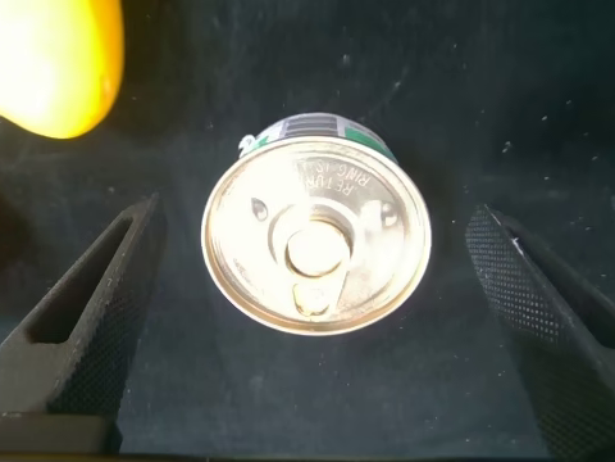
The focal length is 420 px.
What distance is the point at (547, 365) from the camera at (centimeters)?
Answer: roughly 8.9 cm
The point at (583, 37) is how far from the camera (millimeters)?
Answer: roughly 121 mm
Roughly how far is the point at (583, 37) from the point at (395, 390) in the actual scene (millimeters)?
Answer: roughly 153 mm
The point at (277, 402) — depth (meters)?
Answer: roughly 0.203 m
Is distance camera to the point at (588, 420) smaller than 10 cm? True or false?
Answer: true
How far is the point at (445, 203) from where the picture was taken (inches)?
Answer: roughly 5.8 in
